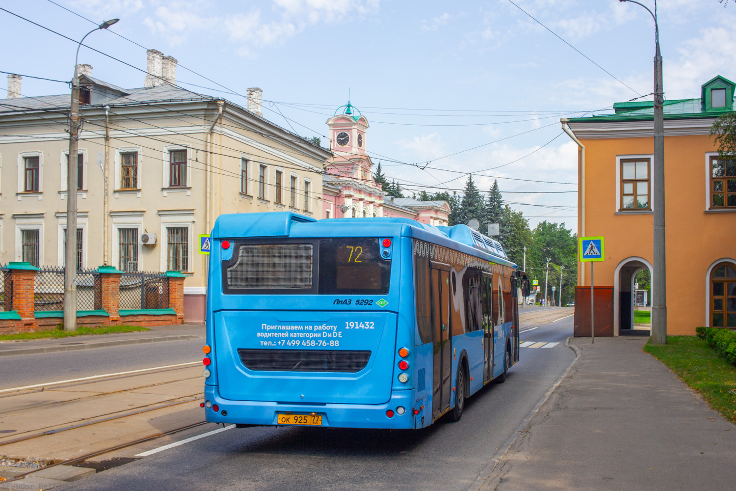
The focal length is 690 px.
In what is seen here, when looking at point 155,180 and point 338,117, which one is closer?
point 155,180

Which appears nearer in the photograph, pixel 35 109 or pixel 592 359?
pixel 592 359

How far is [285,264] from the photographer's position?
7371 millimetres

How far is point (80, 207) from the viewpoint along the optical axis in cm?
3509

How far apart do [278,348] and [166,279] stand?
24456mm

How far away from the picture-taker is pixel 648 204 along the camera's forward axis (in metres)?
26.5

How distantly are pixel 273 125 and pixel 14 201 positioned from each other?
14.2m

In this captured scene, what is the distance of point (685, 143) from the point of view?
1041 inches

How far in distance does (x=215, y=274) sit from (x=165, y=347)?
13.9 metres

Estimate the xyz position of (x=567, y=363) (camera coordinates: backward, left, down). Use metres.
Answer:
(-17.56, -5.07, 2.98)

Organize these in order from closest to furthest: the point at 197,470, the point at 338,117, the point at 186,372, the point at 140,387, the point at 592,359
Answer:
the point at 197,470
the point at 140,387
the point at 186,372
the point at 592,359
the point at 338,117

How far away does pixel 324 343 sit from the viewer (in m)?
7.14

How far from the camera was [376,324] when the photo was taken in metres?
7.05

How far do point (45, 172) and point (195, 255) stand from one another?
9.91 meters

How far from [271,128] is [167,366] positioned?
954 inches

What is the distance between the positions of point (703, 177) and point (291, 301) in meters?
23.7

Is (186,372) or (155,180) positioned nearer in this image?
(186,372)

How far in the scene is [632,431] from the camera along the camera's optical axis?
792 centimetres

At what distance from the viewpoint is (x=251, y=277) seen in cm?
743

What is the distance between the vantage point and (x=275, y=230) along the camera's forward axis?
7379mm

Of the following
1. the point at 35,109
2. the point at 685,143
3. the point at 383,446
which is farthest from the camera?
the point at 35,109

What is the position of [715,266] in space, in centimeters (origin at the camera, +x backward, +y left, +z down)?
(-2622, -1317, 81)

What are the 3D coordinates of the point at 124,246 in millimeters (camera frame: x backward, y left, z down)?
(-34656, 12196, 61)
